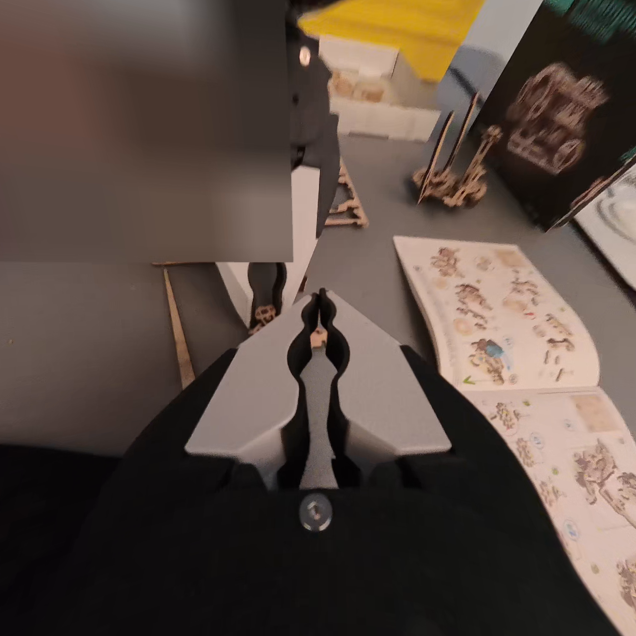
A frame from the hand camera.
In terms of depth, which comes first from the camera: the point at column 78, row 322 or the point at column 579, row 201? Depth-wise, of the point at column 78, row 322 and the point at column 579, row 201, the nearer is the point at column 78, row 322.
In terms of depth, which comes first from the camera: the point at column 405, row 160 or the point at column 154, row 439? Depth-wise, of the point at column 405, row 160 and the point at column 154, row 439, the nearer is the point at column 154, row 439.
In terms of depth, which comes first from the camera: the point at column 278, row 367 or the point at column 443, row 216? Depth-wise, of the point at column 278, row 367 and the point at column 443, row 216, the nearer is the point at column 278, row 367.
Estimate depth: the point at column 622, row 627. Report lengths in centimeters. The point at column 622, row 627 appears at a camera distance of 14.5 cm.
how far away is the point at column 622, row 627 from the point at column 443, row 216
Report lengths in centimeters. distance from the point at column 443, row 216 to the point at column 622, row 627 is roughly 31.4 cm
